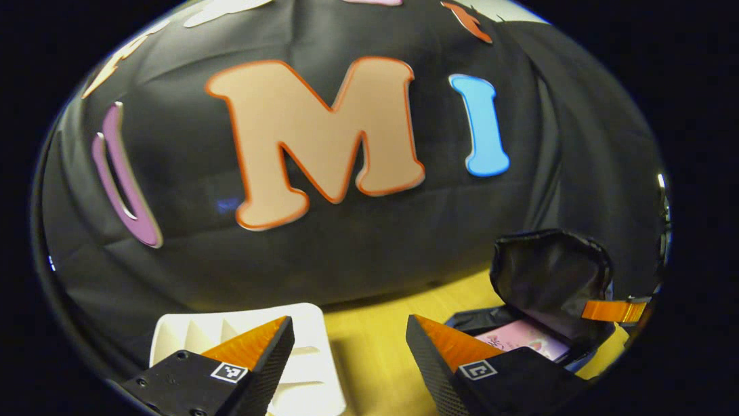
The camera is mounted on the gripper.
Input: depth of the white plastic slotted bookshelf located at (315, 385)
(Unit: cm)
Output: Roughly 18 cm.
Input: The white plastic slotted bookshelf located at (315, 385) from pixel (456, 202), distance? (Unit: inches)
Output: Roughly 19 in.
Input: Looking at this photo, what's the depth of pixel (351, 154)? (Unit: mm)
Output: Roughly 349 mm.
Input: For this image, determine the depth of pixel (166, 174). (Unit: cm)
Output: Roughly 25 cm.
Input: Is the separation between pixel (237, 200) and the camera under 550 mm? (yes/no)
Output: Yes.
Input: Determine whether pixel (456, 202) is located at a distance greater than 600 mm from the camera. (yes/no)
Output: No.
